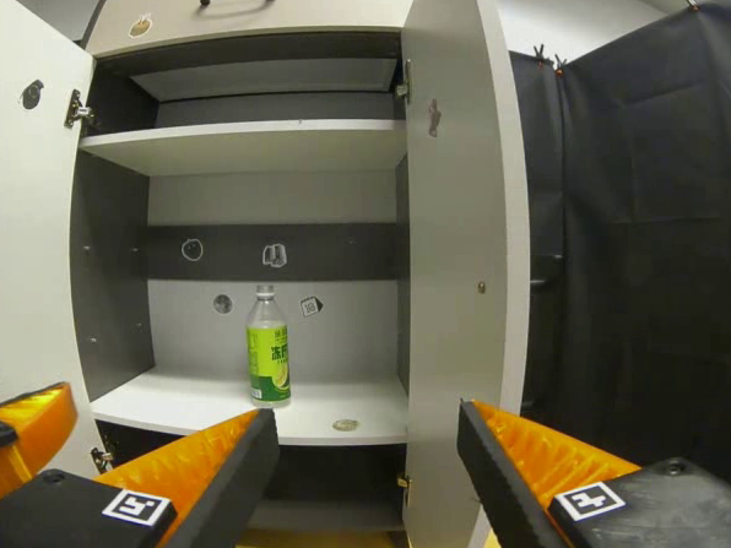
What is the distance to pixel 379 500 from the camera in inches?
23.40

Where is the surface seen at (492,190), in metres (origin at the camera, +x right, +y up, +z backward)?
(0.080, 0.058, -0.231)

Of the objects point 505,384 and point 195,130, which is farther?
point 195,130

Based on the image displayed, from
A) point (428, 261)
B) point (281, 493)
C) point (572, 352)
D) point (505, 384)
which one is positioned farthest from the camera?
point (572, 352)

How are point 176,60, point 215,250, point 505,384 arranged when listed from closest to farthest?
point 505,384 → point 176,60 → point 215,250

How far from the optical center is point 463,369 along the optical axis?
0.293 meters

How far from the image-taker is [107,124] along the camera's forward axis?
0.501 m

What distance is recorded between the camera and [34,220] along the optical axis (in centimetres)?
35.1

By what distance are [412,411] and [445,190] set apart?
1.042ft

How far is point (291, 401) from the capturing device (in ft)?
2.041

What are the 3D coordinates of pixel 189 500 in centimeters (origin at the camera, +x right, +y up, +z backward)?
(-4.7, -7.2, -8.4)

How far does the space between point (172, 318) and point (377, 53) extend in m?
0.685

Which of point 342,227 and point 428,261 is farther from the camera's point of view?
point 342,227

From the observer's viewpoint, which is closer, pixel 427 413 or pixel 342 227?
pixel 427 413

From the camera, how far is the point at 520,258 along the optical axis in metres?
0.216

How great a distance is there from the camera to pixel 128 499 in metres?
0.069

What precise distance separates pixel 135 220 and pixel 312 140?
40.5cm

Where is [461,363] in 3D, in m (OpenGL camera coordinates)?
(0.075, -0.081, -0.295)

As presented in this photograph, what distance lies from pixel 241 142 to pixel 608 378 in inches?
44.19

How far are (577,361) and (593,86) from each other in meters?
0.992

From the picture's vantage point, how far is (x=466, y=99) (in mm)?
258

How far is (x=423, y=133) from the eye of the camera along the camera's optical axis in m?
0.391

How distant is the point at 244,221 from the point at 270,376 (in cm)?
35.6
